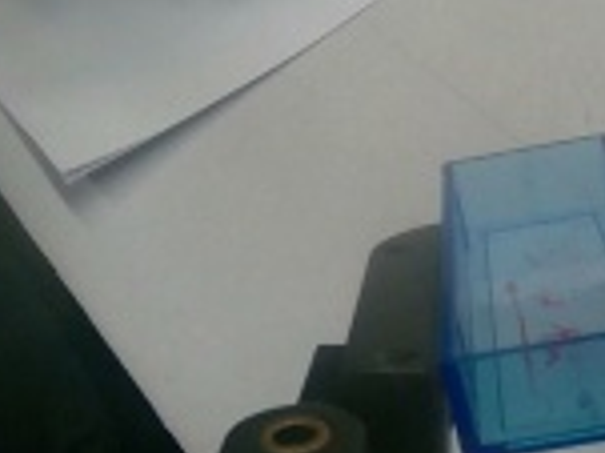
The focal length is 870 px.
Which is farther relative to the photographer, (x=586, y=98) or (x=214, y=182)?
(x=214, y=182)

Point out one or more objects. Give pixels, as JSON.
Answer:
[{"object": "cap", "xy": [574, 298]}]

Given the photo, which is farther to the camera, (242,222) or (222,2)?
(222,2)

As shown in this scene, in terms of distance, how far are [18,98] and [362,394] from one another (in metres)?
0.223

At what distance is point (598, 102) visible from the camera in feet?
0.713

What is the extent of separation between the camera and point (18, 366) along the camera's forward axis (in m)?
0.264

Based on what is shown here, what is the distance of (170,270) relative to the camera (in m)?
0.228

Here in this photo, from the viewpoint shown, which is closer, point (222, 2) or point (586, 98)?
point (586, 98)

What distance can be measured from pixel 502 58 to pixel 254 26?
7.6 cm

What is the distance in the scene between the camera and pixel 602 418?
0.074 m

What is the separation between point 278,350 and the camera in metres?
0.207

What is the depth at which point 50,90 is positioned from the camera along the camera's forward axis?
274mm

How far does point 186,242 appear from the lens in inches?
9.11

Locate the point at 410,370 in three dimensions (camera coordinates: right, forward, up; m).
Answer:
(0.010, 0.077, -0.013)

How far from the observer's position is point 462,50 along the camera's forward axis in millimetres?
240

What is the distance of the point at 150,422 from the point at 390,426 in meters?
0.174

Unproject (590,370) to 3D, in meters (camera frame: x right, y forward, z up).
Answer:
(0.026, 0.074, -0.013)

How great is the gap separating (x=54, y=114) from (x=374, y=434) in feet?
0.691
